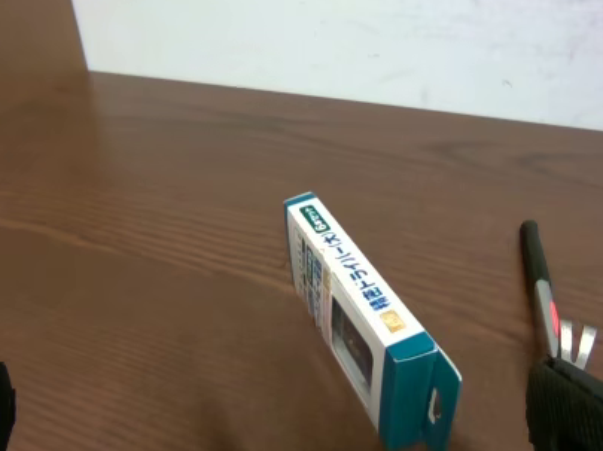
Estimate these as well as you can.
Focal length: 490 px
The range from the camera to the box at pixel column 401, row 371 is 20.8 centimetres.
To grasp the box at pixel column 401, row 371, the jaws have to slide right.
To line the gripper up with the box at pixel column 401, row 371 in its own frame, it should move 5.0 centimetres right and 8.0 centimetres down.
